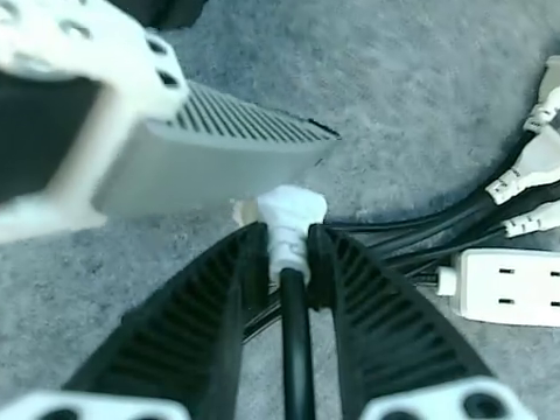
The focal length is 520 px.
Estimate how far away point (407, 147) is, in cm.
24.1
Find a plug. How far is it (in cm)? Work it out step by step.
Position in the image: (506, 286)
Endpoints: (507, 323), (510, 249)
Span in the image = √((510 − 507)² + (323 − 249)²) = 74 px
Physical span ≈ 2.9 cm
Depth = focal length × physical span ÷ span in the image = 520 × 2.9 ÷ 74 = 20.4 cm
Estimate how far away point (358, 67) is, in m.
0.24
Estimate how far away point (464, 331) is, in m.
0.23
